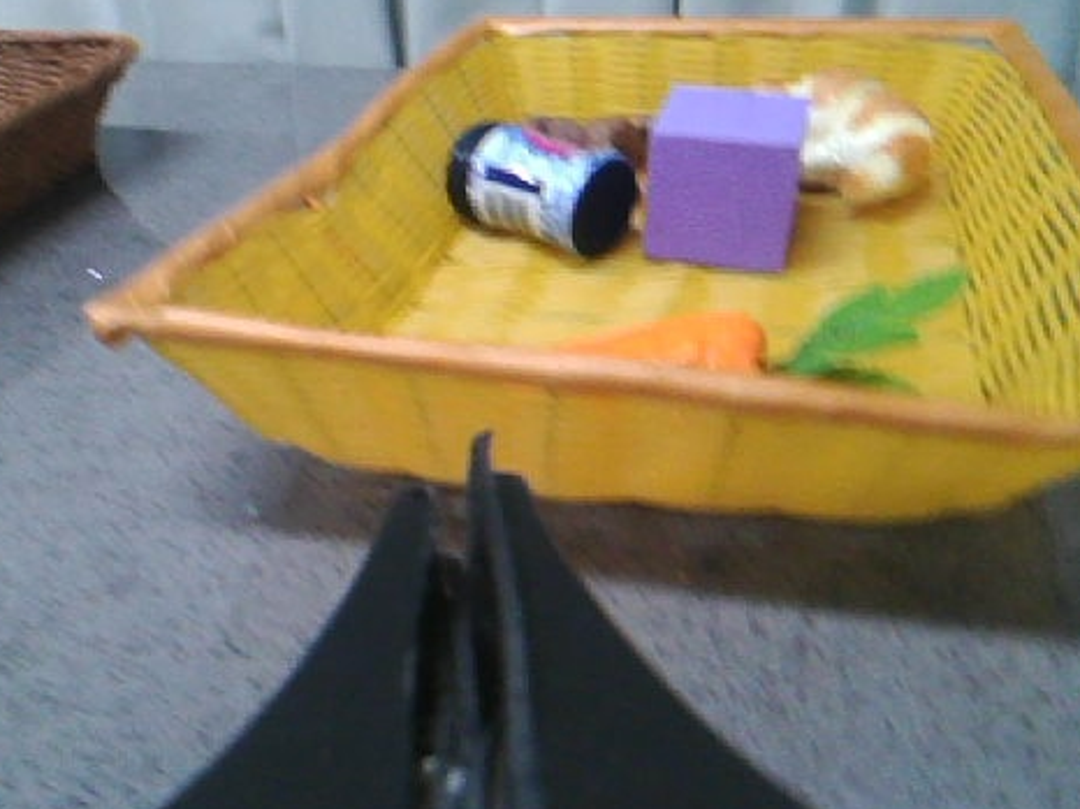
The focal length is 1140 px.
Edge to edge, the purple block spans 5.9 centimeters.
